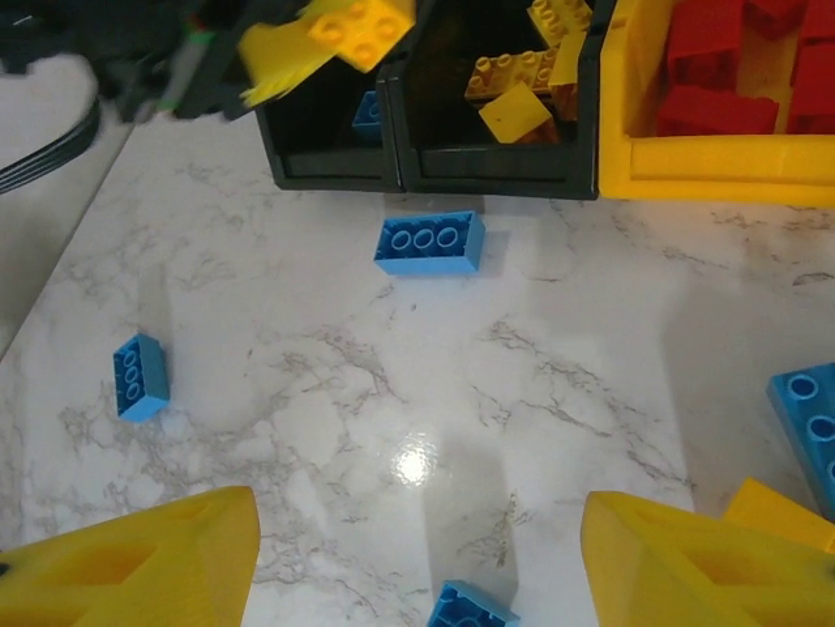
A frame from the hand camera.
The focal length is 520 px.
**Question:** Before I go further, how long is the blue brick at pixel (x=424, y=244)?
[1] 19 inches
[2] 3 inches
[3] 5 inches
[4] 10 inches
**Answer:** 2

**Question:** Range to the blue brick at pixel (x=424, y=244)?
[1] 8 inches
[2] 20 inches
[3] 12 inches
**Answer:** 3

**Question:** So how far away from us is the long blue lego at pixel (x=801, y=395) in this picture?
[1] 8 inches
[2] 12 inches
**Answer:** 1

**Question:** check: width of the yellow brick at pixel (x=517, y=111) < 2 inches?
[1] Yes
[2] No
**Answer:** 1

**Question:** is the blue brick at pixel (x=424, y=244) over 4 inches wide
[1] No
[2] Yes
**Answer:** 1

